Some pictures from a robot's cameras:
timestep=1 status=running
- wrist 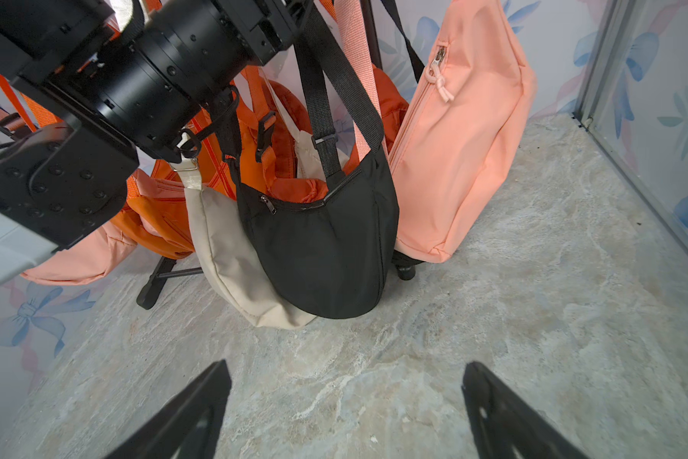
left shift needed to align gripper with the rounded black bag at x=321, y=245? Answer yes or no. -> yes
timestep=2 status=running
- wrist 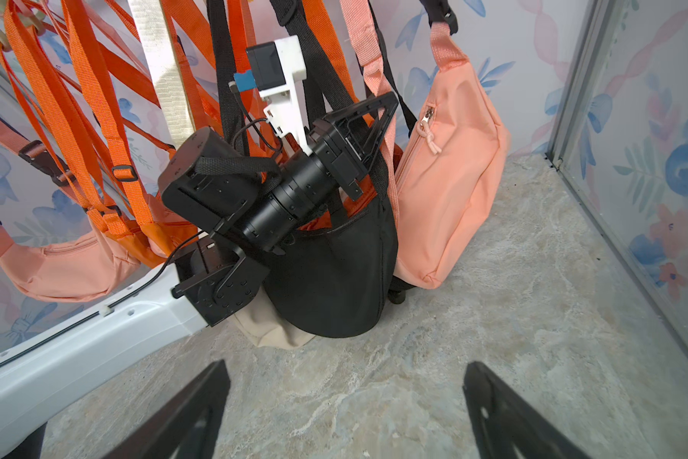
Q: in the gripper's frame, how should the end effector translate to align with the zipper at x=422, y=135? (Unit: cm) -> right: 9.2 cm, up: 4.1 cm
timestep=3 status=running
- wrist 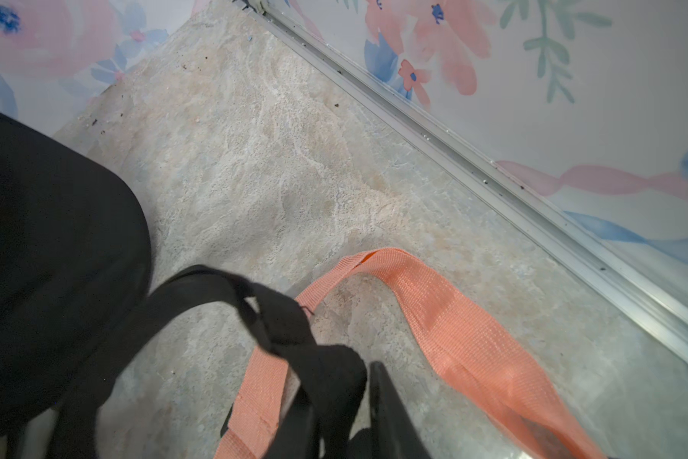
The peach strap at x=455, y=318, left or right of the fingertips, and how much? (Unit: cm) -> right: 7.0 cm
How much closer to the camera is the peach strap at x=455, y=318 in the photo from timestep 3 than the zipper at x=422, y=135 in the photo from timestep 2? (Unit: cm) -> 16.9 cm
